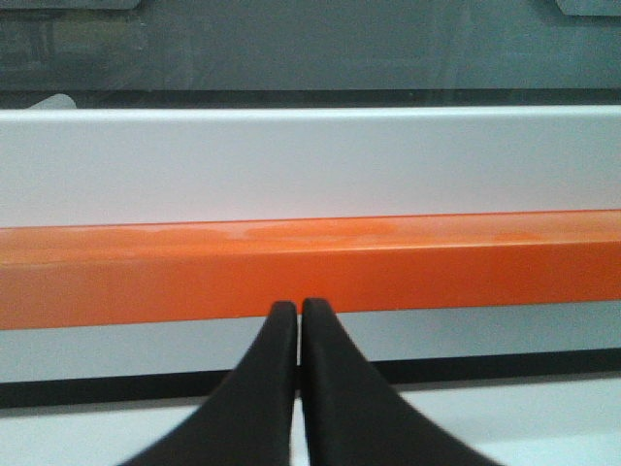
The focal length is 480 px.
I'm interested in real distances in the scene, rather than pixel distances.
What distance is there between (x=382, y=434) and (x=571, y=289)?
4.92 inches

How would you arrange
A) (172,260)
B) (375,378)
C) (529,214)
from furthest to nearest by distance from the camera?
(529,214) → (172,260) → (375,378)

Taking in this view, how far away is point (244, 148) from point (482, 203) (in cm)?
8.3

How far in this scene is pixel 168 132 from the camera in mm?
148

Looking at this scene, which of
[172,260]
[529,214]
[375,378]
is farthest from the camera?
[529,214]

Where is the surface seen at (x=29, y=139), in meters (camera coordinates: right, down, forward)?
(-0.079, -0.021, 0.144)

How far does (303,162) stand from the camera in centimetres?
15.3

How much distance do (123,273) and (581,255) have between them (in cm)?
14.4

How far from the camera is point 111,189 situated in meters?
0.151

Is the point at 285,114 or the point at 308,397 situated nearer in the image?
the point at 308,397

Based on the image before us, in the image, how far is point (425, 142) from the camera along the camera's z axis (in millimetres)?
154

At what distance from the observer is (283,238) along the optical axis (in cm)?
15.2

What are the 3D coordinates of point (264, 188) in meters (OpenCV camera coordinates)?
(-0.010, -0.007, 0.156)

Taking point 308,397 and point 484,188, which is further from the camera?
point 484,188

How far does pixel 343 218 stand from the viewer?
0.533 feet

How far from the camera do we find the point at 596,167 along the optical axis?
0.164 meters

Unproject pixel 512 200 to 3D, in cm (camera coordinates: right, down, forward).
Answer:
(7.4, -0.4, 16.6)

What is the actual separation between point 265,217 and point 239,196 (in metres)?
0.011

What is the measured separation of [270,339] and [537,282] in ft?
0.346

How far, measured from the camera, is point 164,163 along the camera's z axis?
0.491 ft

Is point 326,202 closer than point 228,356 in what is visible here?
Yes

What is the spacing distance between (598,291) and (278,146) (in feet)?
0.384

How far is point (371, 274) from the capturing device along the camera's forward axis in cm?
15.1
